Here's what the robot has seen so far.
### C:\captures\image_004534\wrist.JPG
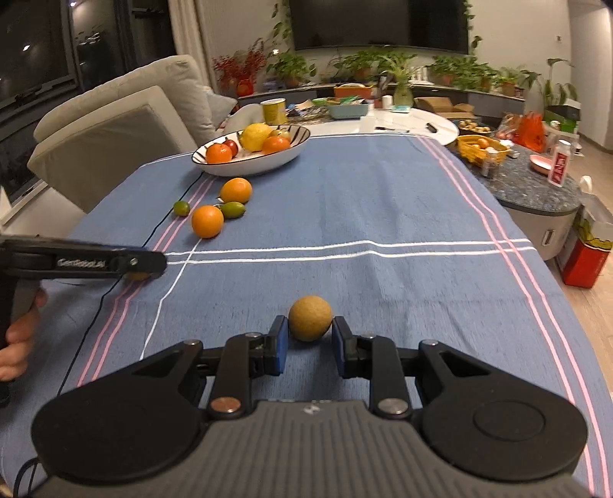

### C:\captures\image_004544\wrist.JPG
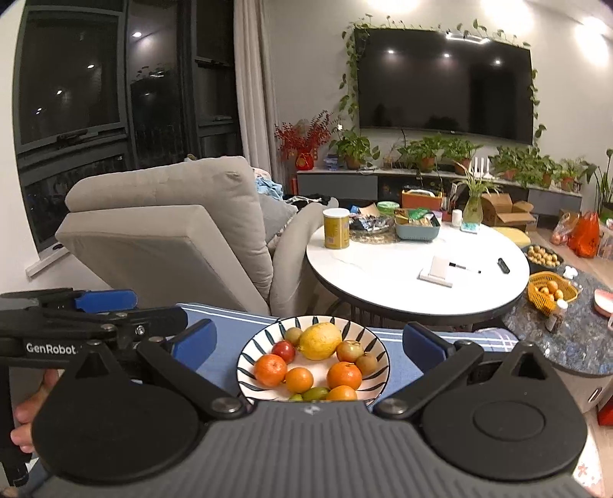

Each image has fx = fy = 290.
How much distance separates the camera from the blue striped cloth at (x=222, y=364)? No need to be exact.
36 centimeters
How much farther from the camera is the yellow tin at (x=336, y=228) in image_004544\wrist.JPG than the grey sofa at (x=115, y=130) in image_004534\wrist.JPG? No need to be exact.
41 centimeters
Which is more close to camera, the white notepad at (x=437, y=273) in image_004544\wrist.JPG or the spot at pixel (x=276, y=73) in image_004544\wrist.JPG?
the white notepad at (x=437, y=273) in image_004544\wrist.JPG
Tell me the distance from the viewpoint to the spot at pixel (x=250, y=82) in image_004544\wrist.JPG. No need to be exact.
198 centimeters
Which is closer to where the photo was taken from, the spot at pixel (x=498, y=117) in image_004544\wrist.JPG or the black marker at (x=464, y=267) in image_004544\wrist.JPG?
the black marker at (x=464, y=267) in image_004544\wrist.JPG
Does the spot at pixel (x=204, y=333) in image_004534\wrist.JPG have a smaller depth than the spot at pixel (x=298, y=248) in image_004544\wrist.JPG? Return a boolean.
true
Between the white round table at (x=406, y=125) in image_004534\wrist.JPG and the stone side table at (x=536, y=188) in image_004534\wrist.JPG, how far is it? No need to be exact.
51 centimeters
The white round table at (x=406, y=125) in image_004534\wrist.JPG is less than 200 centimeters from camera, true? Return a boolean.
true
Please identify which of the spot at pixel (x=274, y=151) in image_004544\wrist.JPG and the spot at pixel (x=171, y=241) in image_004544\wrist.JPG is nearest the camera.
the spot at pixel (x=171, y=241) in image_004544\wrist.JPG
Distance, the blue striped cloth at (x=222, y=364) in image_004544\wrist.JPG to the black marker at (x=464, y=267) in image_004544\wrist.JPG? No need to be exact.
72 centimeters
